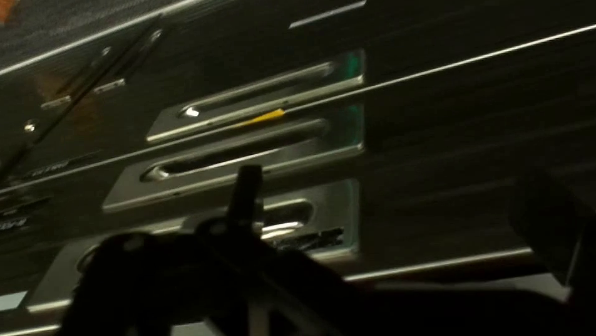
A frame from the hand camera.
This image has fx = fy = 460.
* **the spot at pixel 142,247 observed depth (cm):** 10.5
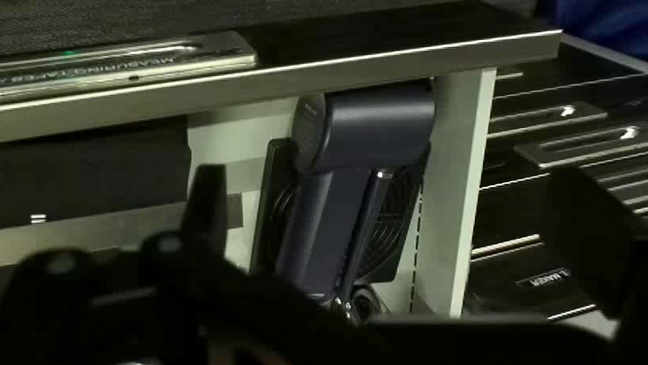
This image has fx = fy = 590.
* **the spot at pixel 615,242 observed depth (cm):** 13.4
